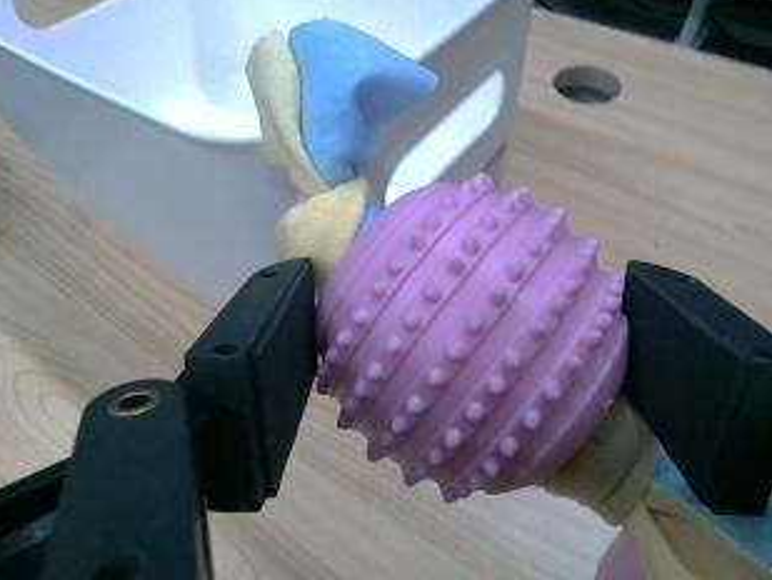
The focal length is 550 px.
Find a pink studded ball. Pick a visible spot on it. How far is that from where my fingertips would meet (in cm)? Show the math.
Where the fingertips would meet: pixel (466, 311), depth ≈ 11.2 cm
Pink studded ball: pixel (473, 323), depth ≈ 7.0 cm
Forward = object depth - fingertip depth = 7.0 - 11.2 = -4.2 cm
Right of the fingertips ≈ -0.2 cm
Down from the fingertips ≈ -0.1 cm
Total distance = √(forward² + right² + down²) = √((-4.2)² + (-0.2)² + (-0.1)²) = 4.2 cm
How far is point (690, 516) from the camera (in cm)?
8.0
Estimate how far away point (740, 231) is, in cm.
31.7
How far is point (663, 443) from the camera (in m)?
0.077
